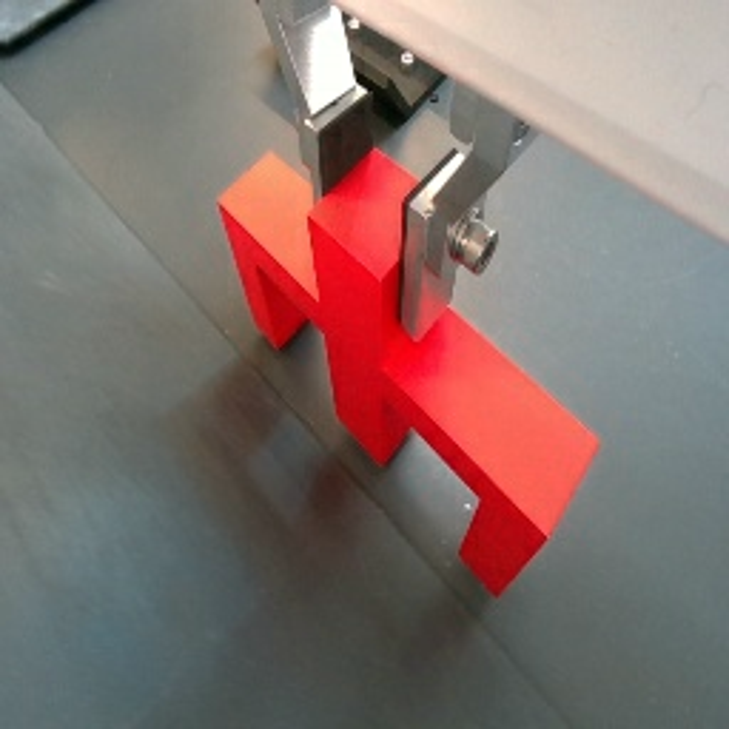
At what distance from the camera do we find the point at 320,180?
14.0cm

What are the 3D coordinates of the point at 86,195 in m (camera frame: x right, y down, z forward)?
(-0.161, -0.076, 0.263)

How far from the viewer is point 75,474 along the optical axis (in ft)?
0.436

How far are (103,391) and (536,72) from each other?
6.24 inches

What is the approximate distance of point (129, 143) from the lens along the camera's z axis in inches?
12.01

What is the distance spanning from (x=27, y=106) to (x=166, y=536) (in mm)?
316

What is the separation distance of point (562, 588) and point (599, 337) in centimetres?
10.7

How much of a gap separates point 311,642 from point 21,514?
8.5 centimetres

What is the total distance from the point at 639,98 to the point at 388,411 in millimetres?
137

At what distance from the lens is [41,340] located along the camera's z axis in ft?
0.537

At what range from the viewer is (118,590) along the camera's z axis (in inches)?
4.56

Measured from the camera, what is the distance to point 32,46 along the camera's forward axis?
34.7 centimetres

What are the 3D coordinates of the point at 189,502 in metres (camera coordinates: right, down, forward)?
(-0.056, 0.035, 0.147)

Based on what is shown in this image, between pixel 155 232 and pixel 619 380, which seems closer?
pixel 619 380

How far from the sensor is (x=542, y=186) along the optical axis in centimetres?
28.5

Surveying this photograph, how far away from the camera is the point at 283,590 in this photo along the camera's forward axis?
143 millimetres

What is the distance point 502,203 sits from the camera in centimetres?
28.0

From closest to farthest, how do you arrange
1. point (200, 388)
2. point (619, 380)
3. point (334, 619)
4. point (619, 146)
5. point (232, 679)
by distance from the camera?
point (619, 146)
point (232, 679)
point (334, 619)
point (200, 388)
point (619, 380)

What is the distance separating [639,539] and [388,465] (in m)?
0.118

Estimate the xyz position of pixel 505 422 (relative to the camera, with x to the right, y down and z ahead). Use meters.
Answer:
(0.049, 0.014, 0.145)

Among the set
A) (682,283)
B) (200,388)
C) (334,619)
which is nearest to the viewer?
(334,619)

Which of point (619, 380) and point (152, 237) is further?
point (152, 237)
